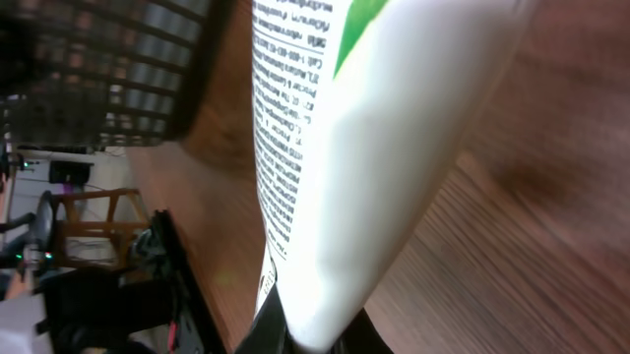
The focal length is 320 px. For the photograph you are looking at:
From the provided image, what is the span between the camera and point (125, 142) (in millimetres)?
449

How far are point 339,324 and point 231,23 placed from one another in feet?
1.556

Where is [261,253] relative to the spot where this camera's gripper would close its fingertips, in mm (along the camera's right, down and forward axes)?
(-59, 56, 278)

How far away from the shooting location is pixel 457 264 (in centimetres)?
23.2

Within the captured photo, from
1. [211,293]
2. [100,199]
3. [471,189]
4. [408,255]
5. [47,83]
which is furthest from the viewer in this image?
[100,199]

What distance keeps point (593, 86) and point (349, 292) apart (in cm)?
21.7

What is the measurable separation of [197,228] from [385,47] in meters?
0.468

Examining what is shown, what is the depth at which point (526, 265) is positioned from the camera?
204 mm

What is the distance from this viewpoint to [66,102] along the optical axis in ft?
1.220

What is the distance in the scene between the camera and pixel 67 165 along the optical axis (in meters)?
3.496

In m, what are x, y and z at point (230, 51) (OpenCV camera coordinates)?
(-0.114, -0.175, 0.448)

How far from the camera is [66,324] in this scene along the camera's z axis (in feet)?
1.112

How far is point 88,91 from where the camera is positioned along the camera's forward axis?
1.245ft

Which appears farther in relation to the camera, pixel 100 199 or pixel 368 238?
pixel 100 199

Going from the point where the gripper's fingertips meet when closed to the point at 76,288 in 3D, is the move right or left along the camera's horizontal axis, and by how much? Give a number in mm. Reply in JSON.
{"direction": "left", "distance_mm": 262}

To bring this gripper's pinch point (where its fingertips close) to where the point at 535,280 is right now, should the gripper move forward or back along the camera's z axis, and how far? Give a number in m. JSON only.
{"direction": "forward", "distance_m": 0.105}

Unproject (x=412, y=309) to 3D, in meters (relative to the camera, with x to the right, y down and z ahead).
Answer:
(0.079, 0.105, 0.251)

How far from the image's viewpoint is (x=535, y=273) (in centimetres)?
20.0

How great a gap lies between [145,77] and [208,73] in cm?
9.3

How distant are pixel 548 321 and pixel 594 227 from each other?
0.063m

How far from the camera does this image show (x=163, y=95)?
1.464ft

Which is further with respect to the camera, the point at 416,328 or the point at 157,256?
the point at 157,256

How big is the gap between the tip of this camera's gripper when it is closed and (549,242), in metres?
0.180

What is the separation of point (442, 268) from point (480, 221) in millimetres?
45

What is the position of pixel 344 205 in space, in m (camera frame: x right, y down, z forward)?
(0.006, 0.006, 0.061)

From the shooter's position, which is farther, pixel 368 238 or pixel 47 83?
pixel 47 83

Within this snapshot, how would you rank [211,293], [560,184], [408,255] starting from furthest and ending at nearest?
[211,293], [408,255], [560,184]
